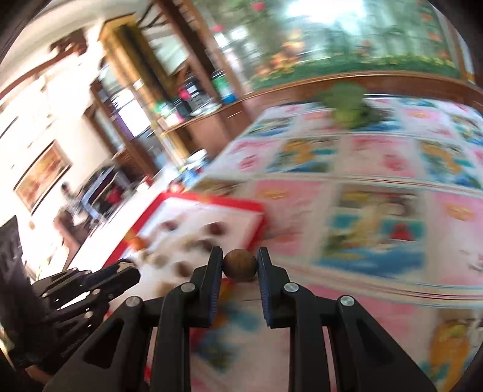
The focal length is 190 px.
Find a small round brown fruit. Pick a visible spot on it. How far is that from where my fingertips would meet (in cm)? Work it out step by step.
Where the fingertips would meet: at (240, 254), depth ≈ 12.9 cm
Small round brown fruit: at (240, 265), depth ≈ 10.8 cm
Forward = object depth − fingertip depth = 10.8 − 12.9 = -2.1 cm
Right of the fingertips ≈ -0.1 cm
Down from the fingertips ≈ 0.1 cm
Straight-line distance = √(forward² + right² + down²) = √((-2.1)² + (-0.1)² + 0.1²) = 2.1 cm
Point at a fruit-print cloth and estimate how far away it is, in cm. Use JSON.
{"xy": [377, 217], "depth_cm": 17.1}
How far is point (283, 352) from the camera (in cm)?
12.2
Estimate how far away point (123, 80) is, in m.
1.57
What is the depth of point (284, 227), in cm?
23.0
